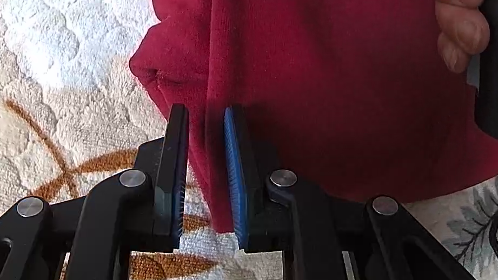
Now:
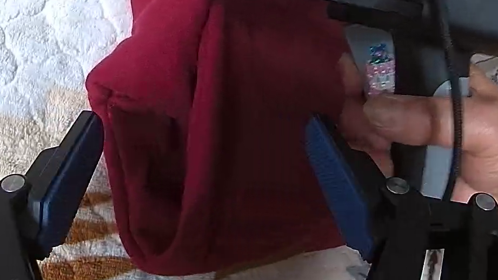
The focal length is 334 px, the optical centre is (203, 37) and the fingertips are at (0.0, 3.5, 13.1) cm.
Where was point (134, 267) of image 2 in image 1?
[202, 225]
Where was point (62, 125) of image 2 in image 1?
[126, 90]
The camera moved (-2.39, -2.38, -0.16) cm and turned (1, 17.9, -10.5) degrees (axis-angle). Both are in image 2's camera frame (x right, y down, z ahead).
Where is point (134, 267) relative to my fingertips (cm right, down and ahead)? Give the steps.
In image 1: (202, 225)
Lens distortion: too large to triangulate
Estimated depth ≈ 12.1 cm
Right of the camera ≈ -3.0 cm
Down from the camera ≈ 10.3 cm
From the fingertips = (right, down, depth) - fingertips = (-3.0, 10.3, 12.1) - (0.0, 3.5, 13.1) = (-3.0, 6.8, -1.0) cm
Would the fingertips close on that exact spot? no
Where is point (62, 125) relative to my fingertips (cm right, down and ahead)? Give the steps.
In image 1: (126, 90)
Lens distortion: too large to triangulate
Estimated depth ≈ 13.9 cm
Right of the camera ≈ -6.4 cm
Down from the camera ≈ 4.0 cm
From the fingertips = (right, down, depth) - fingertips = (-6.4, 4.0, 13.9) - (0.0, 3.5, 13.1) = (-6.4, 0.5, 0.8) cm
Would the fingertips close on that exact spot? no
